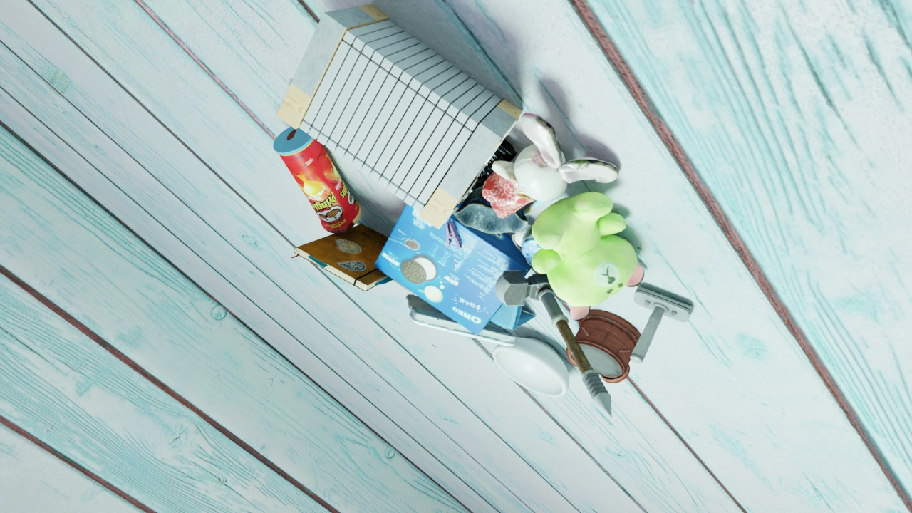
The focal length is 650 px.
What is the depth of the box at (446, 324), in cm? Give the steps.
Opposite edges: (407, 303), (513, 344)
Real size: about 22.8 cm
Size in pixels = sqrt((513 - 407)^2 + (344 - 303)^2) = 114 px
Depth = focal length * real size / size in pixels = 650 * 22.8 / 114 = 130.0 cm
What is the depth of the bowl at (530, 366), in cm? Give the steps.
Opposite edges: (494, 348), (568, 387)
Real size: about 17.9 cm
Size in pixels = sqrt((568 - 494)^2 + (387 - 348)^2) = 84 px
Depth = focal length * real size / size in pixels = 650 * 17.9 / 84 = 138.5 cm
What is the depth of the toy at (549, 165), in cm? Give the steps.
Opposite edges: (519, 116), (615, 179)
Real size: about 15.6 cm
Size in pixels = sqrt((615 - 519)^2 + (179 - 116)^2) = 115 px
Depth = focal length * real size / size in pixels = 650 * 15.6 / 115 = 88.2 cm
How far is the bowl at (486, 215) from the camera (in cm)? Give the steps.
Opposite edges: (468, 195), (529, 228)
Real size: about 10.8 cm
Size in pixels = sqrt((529 - 468)^2 + (228 - 195)^2) = 69 px
Depth = focal length * real size / size in pixels = 650 * 10.8 / 69 = 101.7 cm
